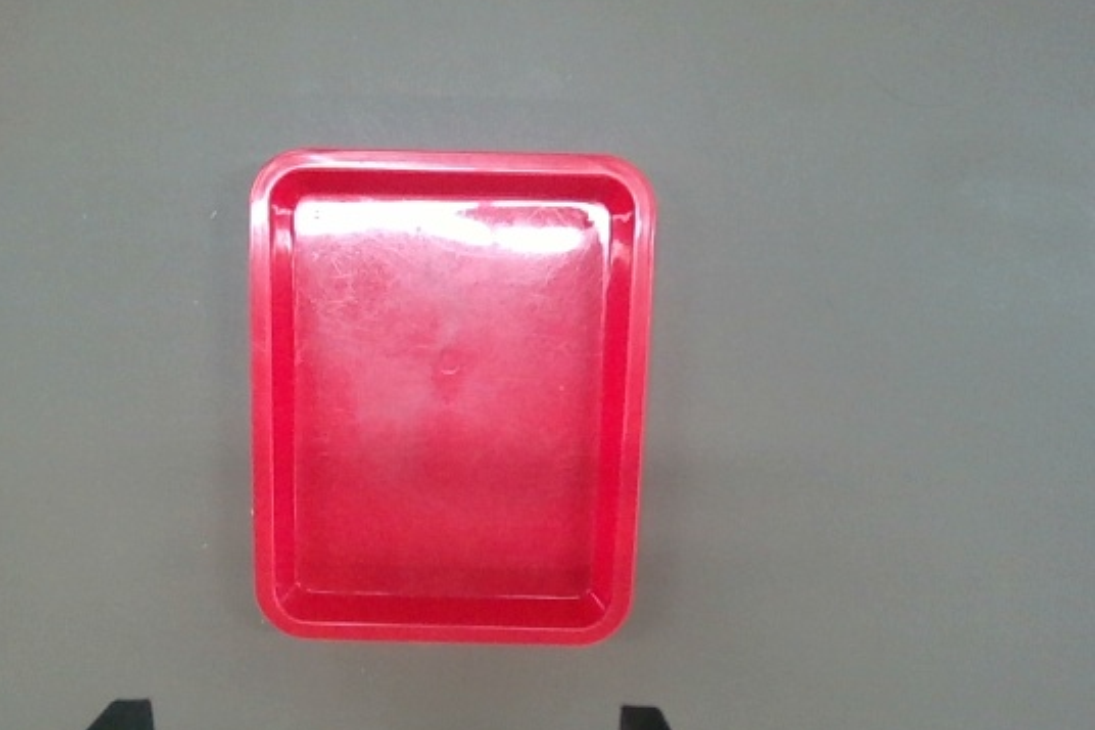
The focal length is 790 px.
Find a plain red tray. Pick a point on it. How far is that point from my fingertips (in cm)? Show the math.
Where the fingertips would meet: at (394, 723), depth: about 16.4 cm
Plain red tray: at (452, 401), depth: about 56.0 cm
Forward = object depth - fingertip depth = 56.0 - 16.4 = 39.6 cm
Right of the fingertips: about 1.5 cm
Down from the fingertips: about -8.3 cm
Straight-line distance = sqrt(forward^2 + right^2 + down^2) = sqrt(39.6^2 + 1.5^2 + (-8.3)^2) = 40.5 cm
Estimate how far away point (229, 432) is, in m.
0.567
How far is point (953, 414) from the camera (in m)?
0.557
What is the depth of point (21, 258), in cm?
55.0
